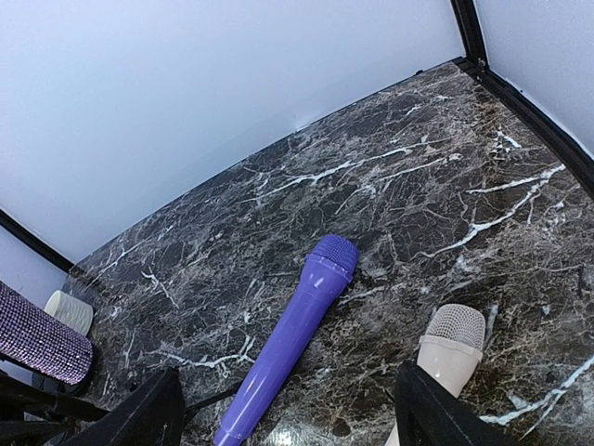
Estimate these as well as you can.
In this photo, of the spot at (462, 164) and the spot at (342, 417), the more distant one is the spot at (462, 164).
In the real scene, the spot at (462, 164) and the spot at (540, 361) are separated by 22.4 cm, point to point.
From the lens, the spot at (510, 138) is about 29.8 cm away.
